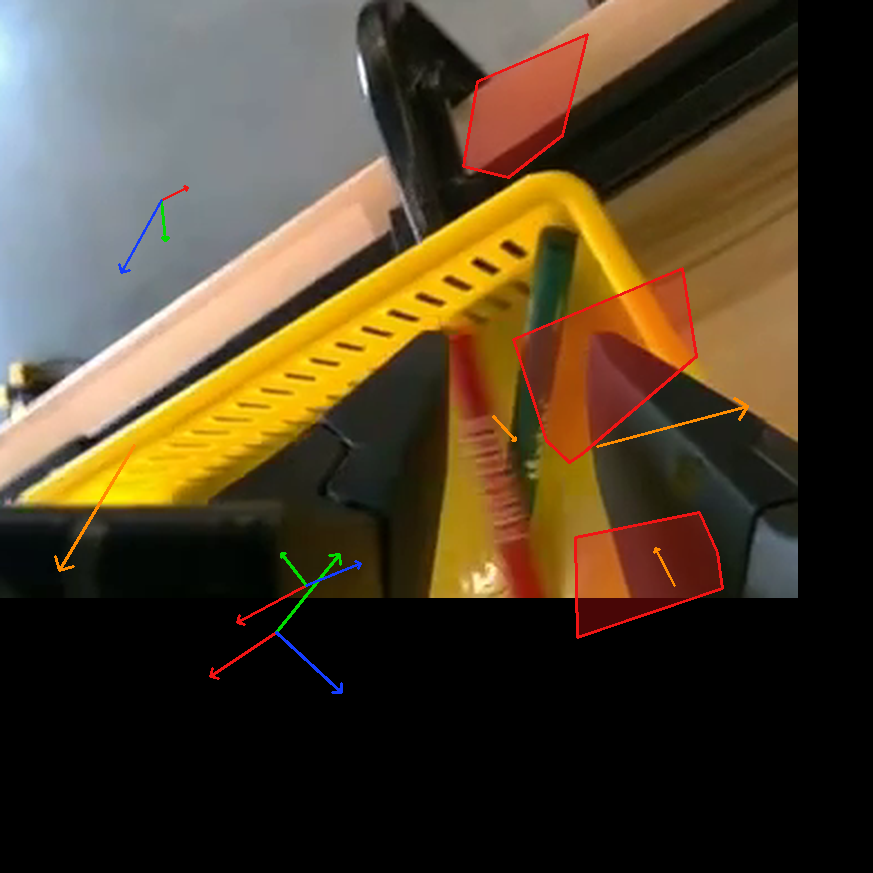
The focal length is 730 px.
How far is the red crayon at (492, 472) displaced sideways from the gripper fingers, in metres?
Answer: Left 0.003 m
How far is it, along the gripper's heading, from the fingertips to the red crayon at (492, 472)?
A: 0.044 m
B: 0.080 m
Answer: A
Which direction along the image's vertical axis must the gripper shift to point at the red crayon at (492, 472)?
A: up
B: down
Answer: B
